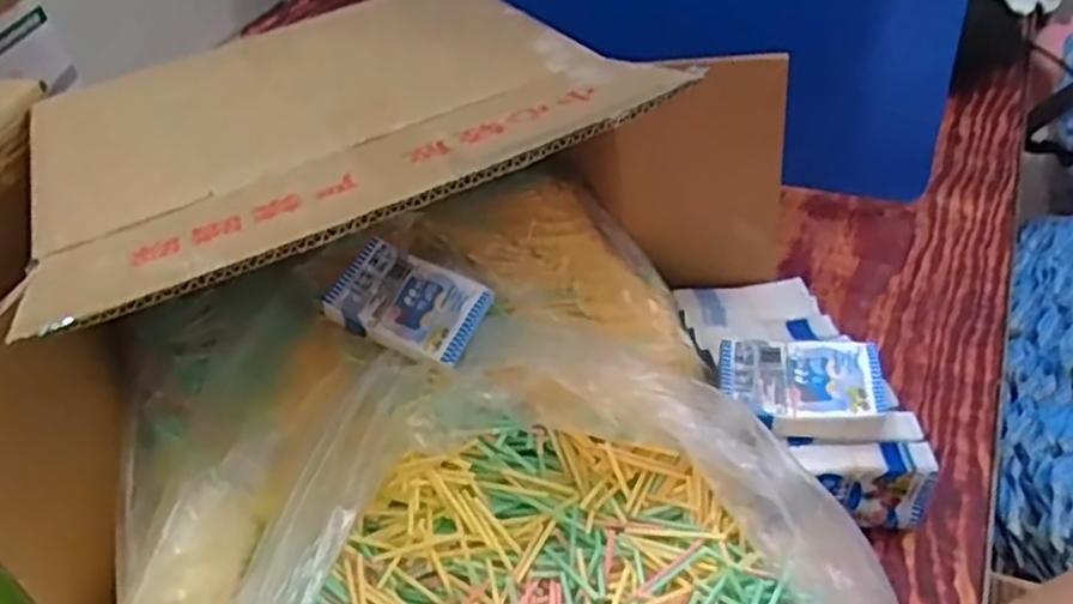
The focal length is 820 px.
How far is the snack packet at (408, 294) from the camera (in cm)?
60.6
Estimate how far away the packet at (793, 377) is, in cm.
56.6
